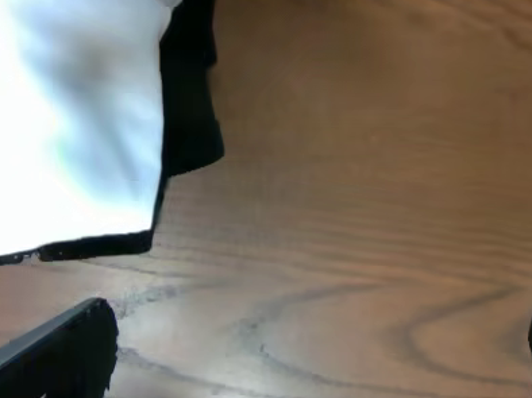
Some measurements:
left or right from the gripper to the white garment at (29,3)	left
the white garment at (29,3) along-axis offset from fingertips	86 millimeters
